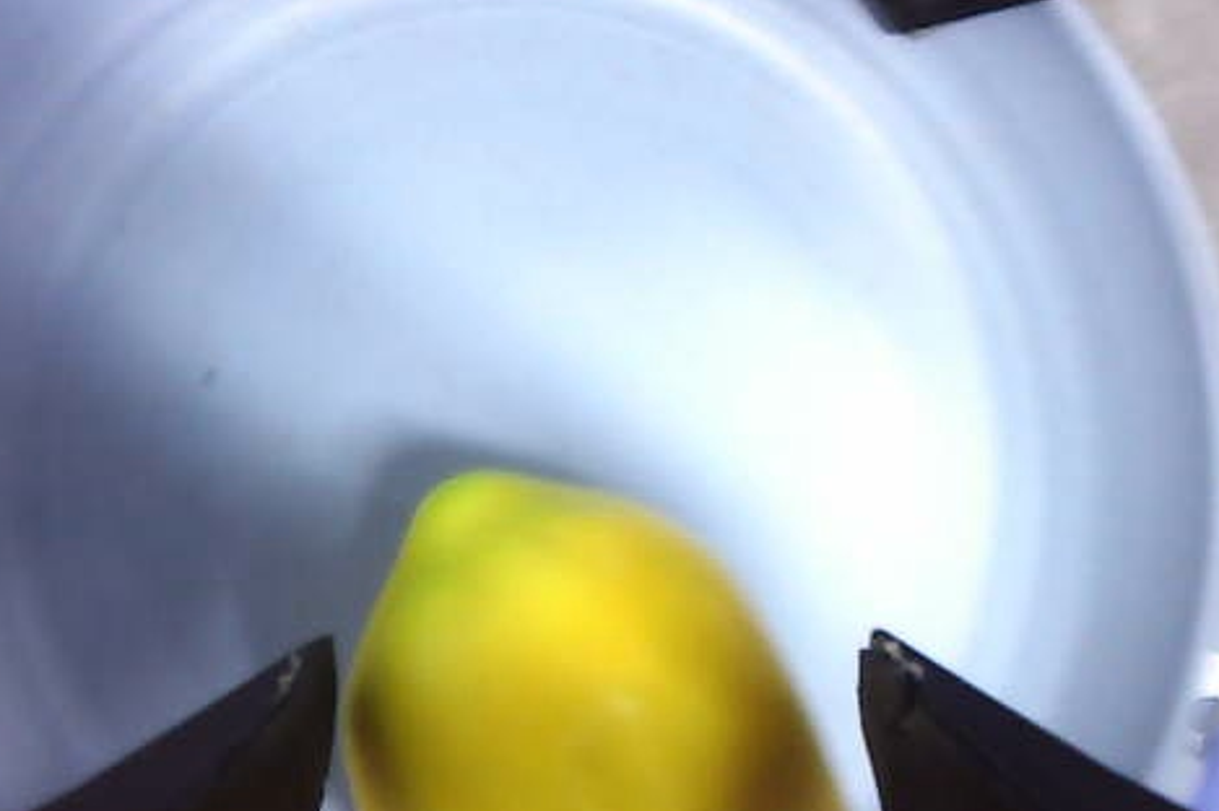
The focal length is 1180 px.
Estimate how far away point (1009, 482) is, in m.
0.195
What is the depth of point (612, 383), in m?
0.181
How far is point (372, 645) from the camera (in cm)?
15.3
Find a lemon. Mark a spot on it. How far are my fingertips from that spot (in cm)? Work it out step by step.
Where the fingertips would meet: pixel (601, 674), depth ≈ 13.3 cm
Lemon: pixel (596, 809), depth ≈ 13.2 cm
Forward = object depth − fingertip depth = 13.2 − 13.3 = -0.1 cm
Right of the fingertips ≈ -0.1 cm
Down from the fingertips ≈ 1.5 cm
Total distance = √(forward² + right² + down²) = √((-0.1)² + (-0.1)² + 1.5²) = 1.5 cm
